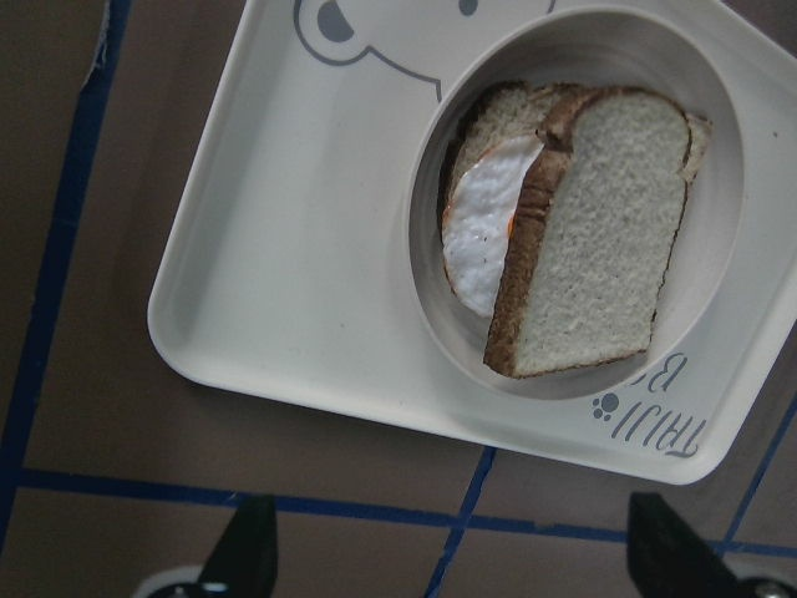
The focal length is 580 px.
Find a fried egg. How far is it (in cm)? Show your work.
Position in the image: (480, 211)
Opposite edges: (457, 297), (504, 141)
Span in pixels = √((504 − 457)² + (297 − 141)²) = 163 px
Actual span ≈ 7.4 cm
Depth = focal length × actual span / span in pixels = 580 × 7.4 / 163 = 26.3 cm
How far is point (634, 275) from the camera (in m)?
0.28
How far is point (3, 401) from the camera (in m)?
0.25
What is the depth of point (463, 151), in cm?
26.2
